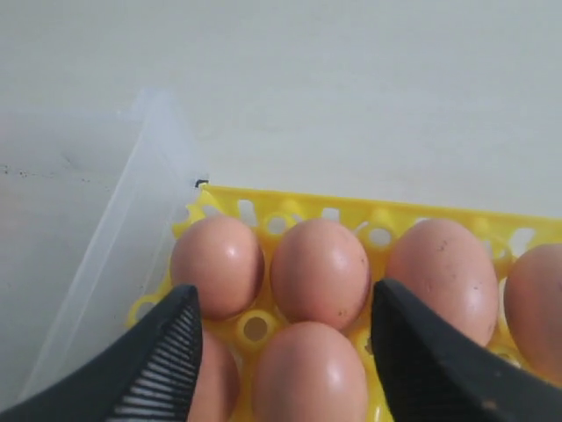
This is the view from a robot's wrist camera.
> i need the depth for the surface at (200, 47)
34.6 centimetres
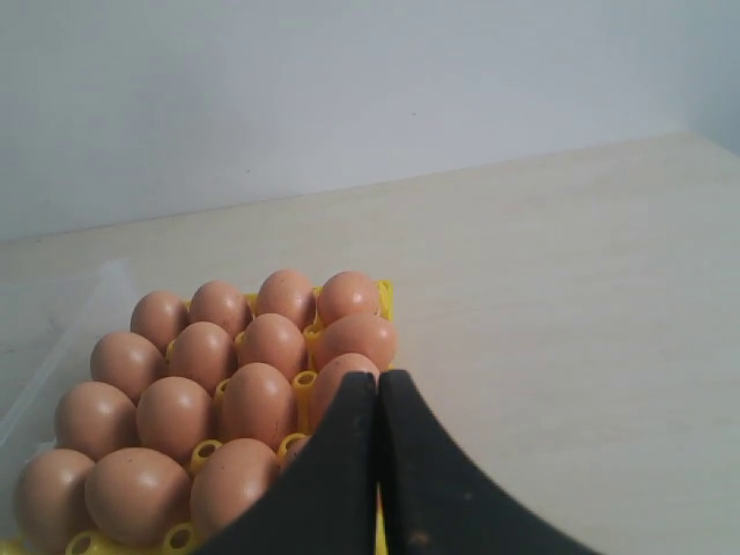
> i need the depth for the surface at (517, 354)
40.9 centimetres
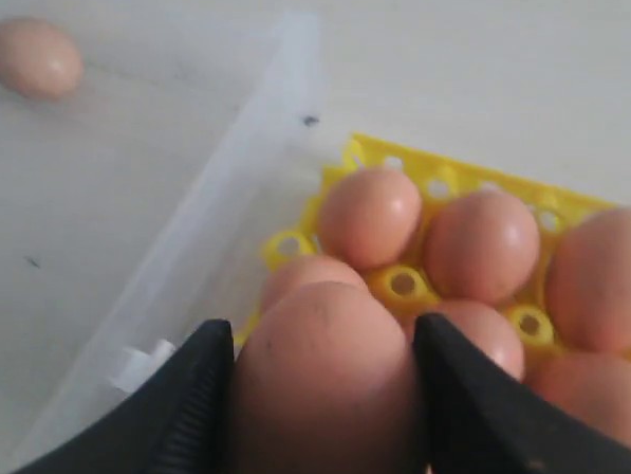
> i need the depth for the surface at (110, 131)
29.2 centimetres
